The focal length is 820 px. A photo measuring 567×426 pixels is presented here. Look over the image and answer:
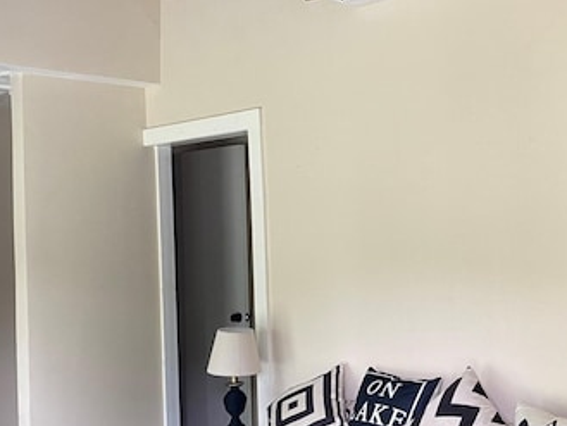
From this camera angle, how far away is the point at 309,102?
379cm

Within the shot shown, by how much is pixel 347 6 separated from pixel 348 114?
0.47 metres

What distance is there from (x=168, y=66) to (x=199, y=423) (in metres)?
2.18

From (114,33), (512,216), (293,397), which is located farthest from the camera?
(114,33)

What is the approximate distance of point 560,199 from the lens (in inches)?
112

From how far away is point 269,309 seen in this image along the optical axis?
3998mm

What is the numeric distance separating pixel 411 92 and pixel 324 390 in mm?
1299

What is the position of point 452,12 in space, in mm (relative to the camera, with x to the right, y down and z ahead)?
(660, -781, 3173)

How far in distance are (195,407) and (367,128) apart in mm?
2449

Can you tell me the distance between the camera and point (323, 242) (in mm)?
3738

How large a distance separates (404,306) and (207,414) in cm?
213

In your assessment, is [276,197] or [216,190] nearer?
[276,197]

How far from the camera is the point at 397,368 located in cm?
340

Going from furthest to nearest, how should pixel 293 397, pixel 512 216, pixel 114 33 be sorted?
pixel 114 33 > pixel 293 397 > pixel 512 216

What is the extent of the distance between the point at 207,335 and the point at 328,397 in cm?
178

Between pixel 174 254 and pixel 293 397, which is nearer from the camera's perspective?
pixel 293 397

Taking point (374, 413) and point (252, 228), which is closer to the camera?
point (374, 413)

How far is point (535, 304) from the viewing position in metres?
2.92

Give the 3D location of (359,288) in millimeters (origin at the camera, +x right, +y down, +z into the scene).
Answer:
(332, 331, 3572)

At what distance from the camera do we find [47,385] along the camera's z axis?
420cm

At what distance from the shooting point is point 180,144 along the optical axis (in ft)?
15.1

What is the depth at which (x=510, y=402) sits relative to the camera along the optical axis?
2982mm

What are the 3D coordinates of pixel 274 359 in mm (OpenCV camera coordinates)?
(-38, 707, 3989)
